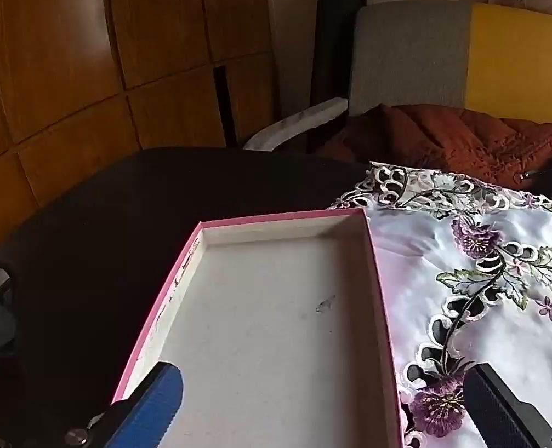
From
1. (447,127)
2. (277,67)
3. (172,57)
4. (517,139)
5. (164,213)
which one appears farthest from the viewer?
(277,67)

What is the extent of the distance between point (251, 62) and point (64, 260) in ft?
3.82

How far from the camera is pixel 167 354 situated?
10.21 inches

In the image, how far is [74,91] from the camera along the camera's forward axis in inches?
30.77

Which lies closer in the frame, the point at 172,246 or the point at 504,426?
the point at 504,426

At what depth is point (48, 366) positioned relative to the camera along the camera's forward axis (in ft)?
0.89

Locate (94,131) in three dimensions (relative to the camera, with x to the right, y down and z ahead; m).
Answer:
(-0.543, -0.284, 0.871)

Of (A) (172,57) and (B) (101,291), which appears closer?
(B) (101,291)

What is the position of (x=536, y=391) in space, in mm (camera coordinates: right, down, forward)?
(186, 117, 165)

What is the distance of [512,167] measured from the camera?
0.53 metres

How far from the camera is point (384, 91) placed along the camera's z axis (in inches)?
37.25

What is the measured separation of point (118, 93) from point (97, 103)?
0.08 m

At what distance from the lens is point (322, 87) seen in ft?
3.75

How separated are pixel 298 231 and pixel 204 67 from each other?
40.22 inches

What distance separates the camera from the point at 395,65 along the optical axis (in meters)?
0.90

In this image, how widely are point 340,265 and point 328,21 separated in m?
1.07

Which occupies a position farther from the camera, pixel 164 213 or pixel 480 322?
pixel 164 213

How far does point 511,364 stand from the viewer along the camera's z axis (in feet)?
0.62

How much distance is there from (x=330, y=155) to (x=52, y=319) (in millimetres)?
702

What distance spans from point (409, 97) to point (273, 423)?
0.96 meters

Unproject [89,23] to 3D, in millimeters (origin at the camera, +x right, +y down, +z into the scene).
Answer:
(-554, -591, 738)

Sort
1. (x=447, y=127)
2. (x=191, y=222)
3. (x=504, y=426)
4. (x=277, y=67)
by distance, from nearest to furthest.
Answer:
(x=504, y=426) < (x=191, y=222) < (x=447, y=127) < (x=277, y=67)

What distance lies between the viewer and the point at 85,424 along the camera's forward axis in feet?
0.69
